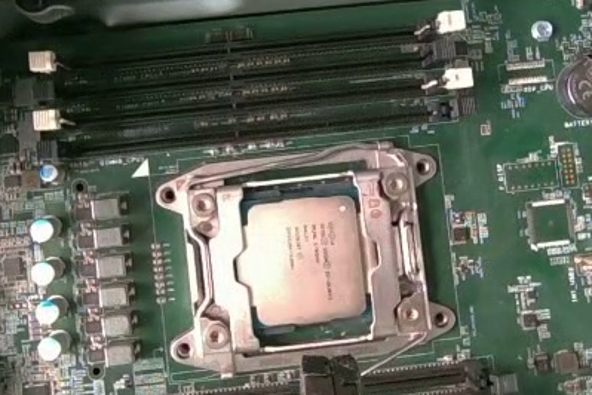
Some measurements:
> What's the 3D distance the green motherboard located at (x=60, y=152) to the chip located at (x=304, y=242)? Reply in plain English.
The Euclidean distance from the green motherboard located at (x=60, y=152) to the chip located at (x=304, y=242) measures 9.0 cm.
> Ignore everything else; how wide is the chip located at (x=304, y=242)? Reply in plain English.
The breadth of the chip located at (x=304, y=242) is about 4.3 cm.
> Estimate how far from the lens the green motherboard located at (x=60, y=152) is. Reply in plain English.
In this image, the depth of the green motherboard located at (x=60, y=152) is roughly 19.9 cm.
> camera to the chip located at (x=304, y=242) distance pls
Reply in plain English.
From where the picture was taken, the chip located at (x=304, y=242) is about 20.7 cm away.
